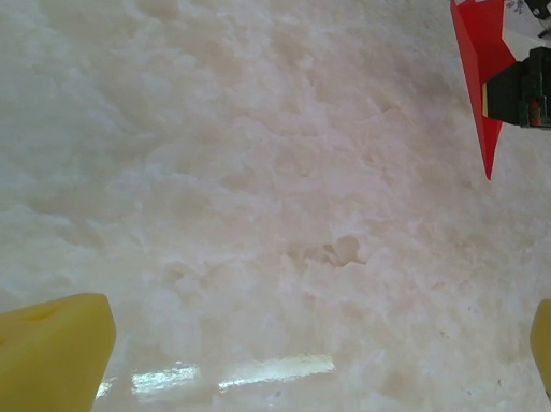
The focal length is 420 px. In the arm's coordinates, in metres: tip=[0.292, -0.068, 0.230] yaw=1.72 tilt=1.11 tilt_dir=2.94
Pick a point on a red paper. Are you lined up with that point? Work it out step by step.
Red paper: pixel (482, 60)
Where the gripper would land if it went straight down: (117, 377)
Error right in the image ~ 0.240 m
Error up in the image ~ 0.276 m
Image right, in the arm's axes = (cos(yaw), sin(yaw)) = (cos(1.72), sin(1.72)) = (-0.149, 0.989)
Image up, in the arm's axes = (-sin(yaw), cos(yaw)) = (-0.989, -0.149)
Move = error right * image right + error up * image up = 0.240 * (-0.149, 0.989) + 0.276 * (-0.989, -0.149) = (-0.309, 0.196) m
Target = tip + move = (0.292, -0.068) + (-0.309, 0.196) = (-0.017, 0.128) m
Length of the move = sqrt((-0.309)**2 + 0.196**2) = 0.366 m
Lined up (within 0.02 m)? 0.366 >= 0.02, so no
